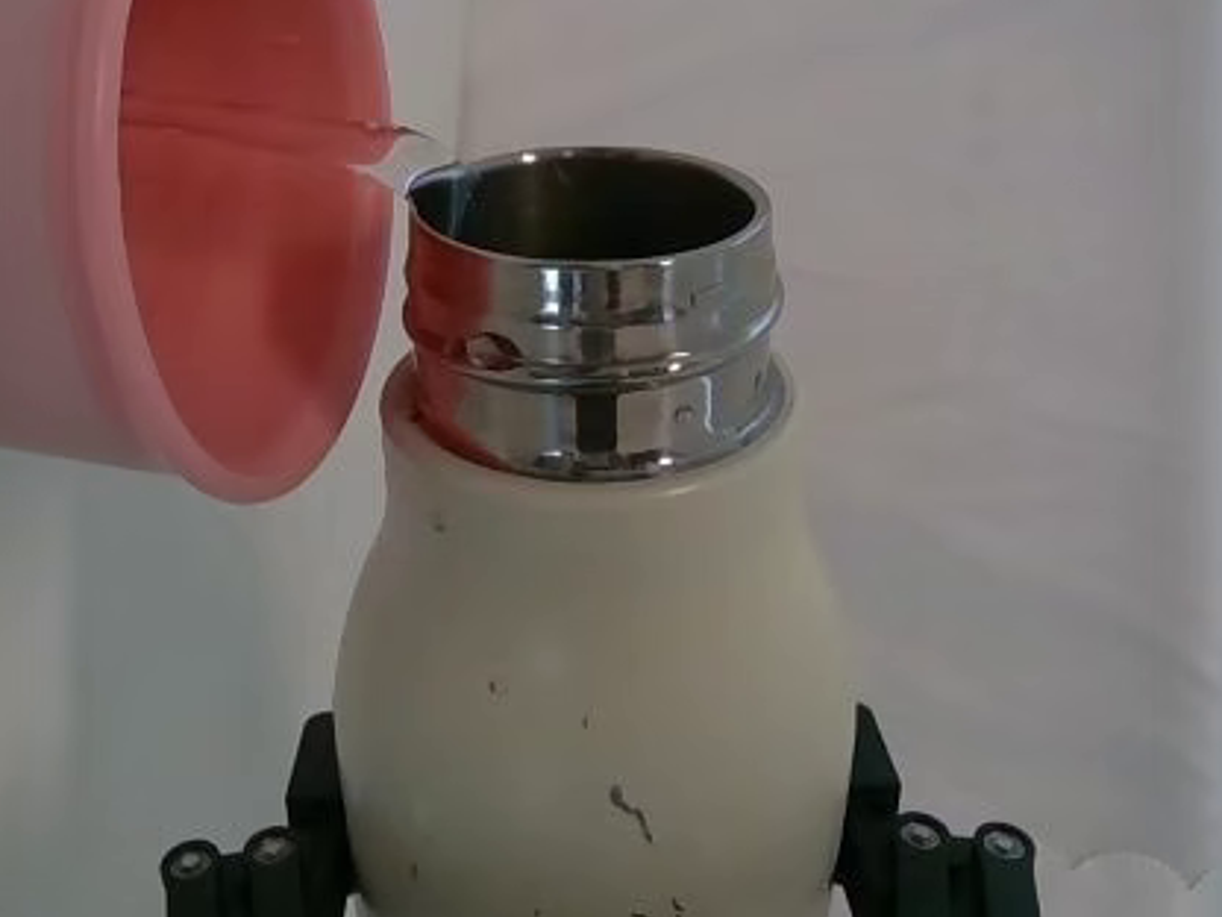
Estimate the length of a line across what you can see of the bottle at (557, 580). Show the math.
Actual size ~ 5.6 cm
Endpoints: (355, 593), (818, 565)
Size in the image = sqrt((818 - 355)**2 + (593 - 565)**2) = 464 px
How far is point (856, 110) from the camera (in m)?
0.437
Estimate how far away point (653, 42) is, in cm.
45.7
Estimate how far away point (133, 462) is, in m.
0.102
